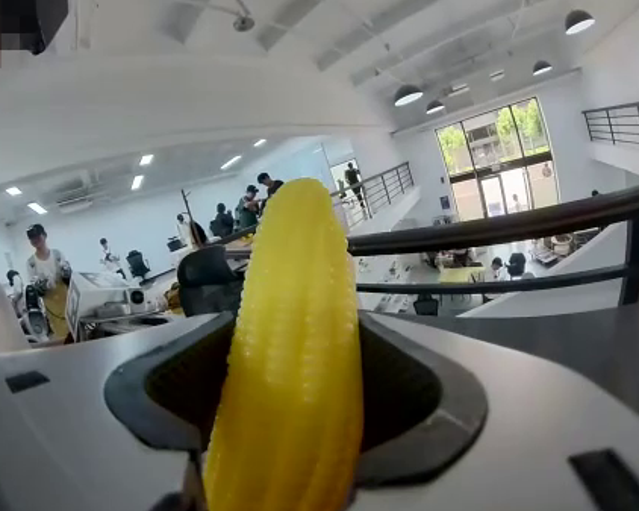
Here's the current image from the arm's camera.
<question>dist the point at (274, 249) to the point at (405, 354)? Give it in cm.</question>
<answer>6.0cm.</answer>
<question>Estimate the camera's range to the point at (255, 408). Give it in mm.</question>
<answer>72mm.</answer>
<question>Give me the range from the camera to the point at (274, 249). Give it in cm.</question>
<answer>9.3cm.</answer>
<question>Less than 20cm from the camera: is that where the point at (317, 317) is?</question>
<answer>Yes.</answer>
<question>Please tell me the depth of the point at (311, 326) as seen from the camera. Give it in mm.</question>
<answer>81mm.</answer>
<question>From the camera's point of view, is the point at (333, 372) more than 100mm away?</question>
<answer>No.</answer>
